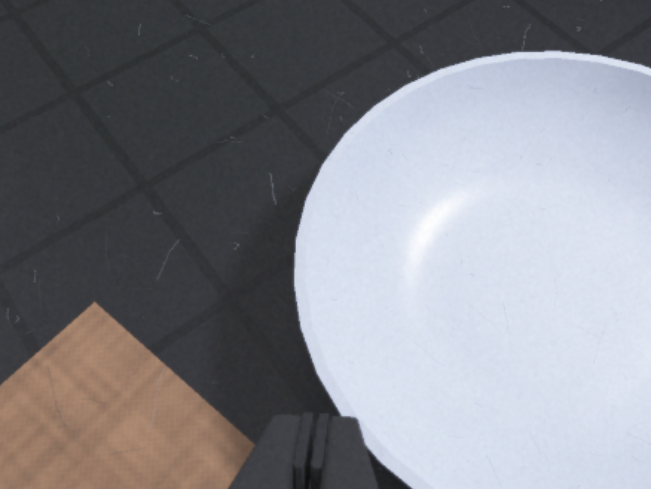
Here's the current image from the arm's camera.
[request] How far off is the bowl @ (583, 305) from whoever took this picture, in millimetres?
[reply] 224 millimetres
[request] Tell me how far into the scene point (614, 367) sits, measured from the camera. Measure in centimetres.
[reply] 21 centimetres
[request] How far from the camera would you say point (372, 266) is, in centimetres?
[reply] 23 centimetres
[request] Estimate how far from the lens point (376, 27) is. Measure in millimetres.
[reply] 295 millimetres
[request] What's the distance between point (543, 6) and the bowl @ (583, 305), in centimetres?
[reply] 13 centimetres
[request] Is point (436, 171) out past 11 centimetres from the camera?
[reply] yes
